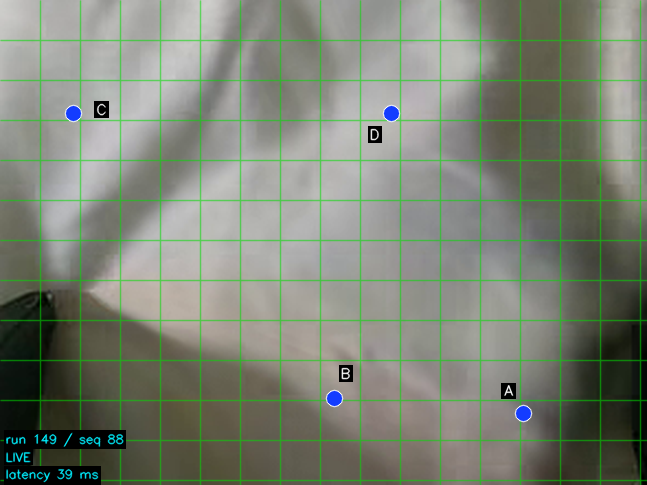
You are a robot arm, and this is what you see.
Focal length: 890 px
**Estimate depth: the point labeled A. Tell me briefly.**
It's roughly 8.7 centimeters from the lens.

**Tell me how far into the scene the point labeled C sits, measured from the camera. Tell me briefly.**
Its depth is about 10.4 centimeters.

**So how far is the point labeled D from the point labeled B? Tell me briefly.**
About 3.0 centimeters, straight-line.

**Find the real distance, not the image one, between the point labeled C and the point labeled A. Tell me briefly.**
Close to 6.1 centimeters.

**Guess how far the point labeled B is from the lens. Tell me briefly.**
9.1 centimeters or so.

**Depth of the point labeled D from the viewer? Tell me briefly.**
Its depth is about 9.1 centimeters.

